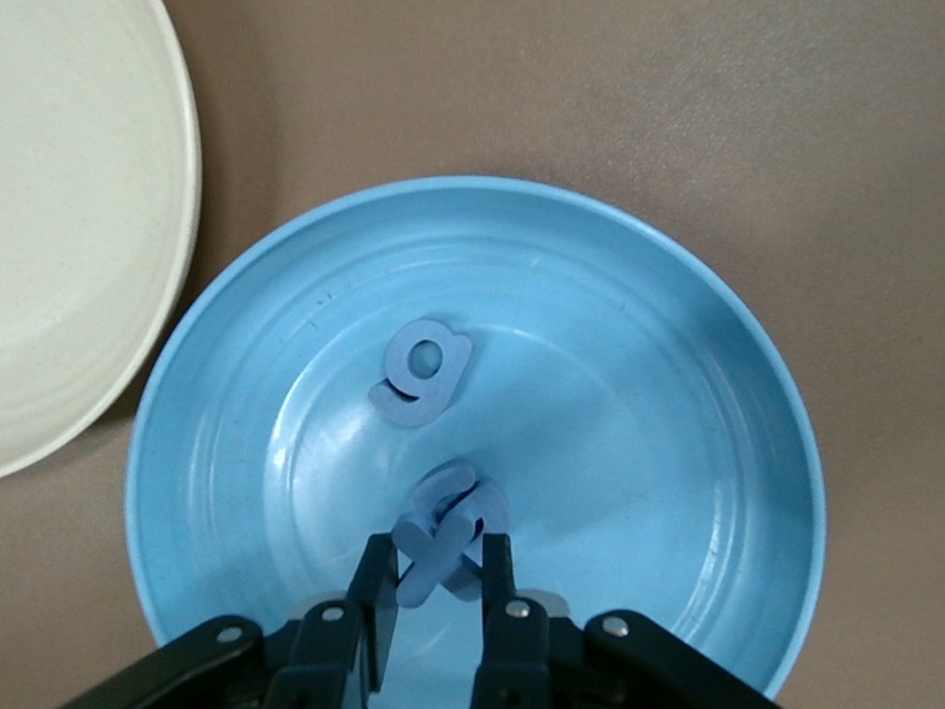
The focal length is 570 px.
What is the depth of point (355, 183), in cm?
17.9
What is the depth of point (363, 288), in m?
0.174
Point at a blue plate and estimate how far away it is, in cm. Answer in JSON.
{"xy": [628, 402], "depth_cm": 17.6}
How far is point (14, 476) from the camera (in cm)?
20.2
